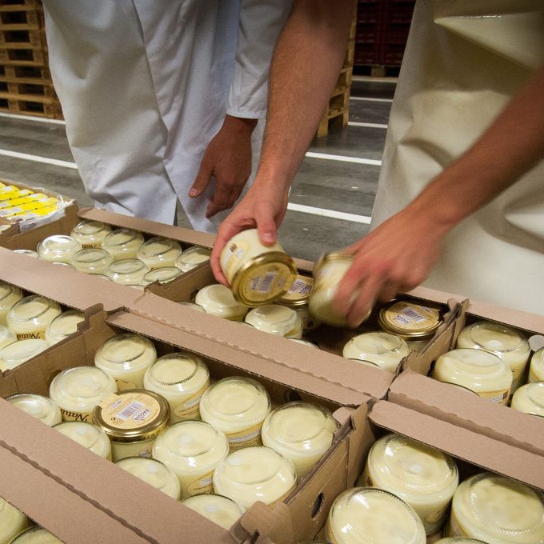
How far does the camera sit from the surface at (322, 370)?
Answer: 71.5 centimetres
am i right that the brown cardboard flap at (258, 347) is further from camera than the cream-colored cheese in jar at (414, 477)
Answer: Yes
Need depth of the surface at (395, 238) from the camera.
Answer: 71.3 centimetres
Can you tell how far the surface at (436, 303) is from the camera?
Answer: 86.3 centimetres
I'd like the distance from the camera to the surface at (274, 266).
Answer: 80.1 centimetres
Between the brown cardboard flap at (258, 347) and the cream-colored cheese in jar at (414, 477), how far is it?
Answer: 21.1 centimetres
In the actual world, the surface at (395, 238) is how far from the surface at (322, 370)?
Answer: 15.9 centimetres
